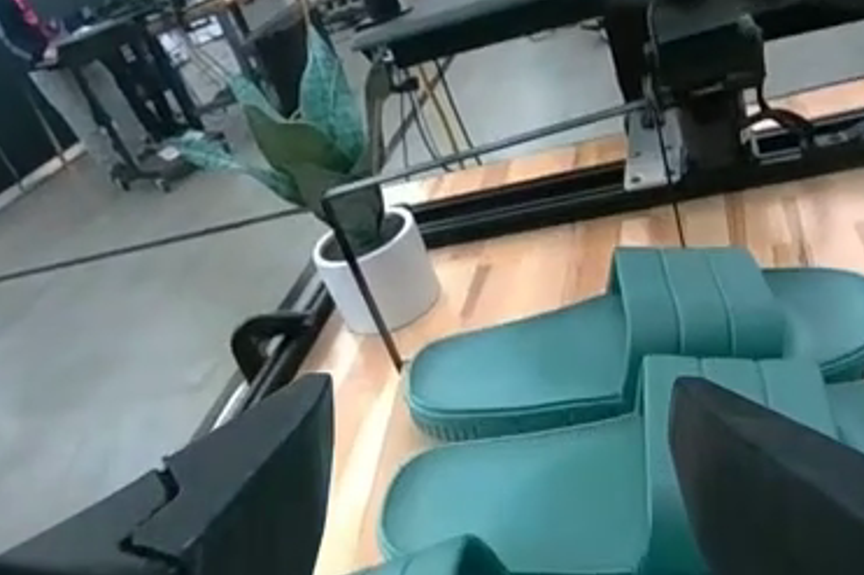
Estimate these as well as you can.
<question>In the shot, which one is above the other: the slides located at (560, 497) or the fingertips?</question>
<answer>the fingertips</answer>
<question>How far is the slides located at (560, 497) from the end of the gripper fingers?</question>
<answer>31.7 centimeters</answer>
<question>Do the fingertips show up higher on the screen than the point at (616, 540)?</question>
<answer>yes</answer>
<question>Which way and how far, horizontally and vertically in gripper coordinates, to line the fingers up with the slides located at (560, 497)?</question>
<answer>right: 5.6 centimeters; down: 19.5 centimeters</answer>
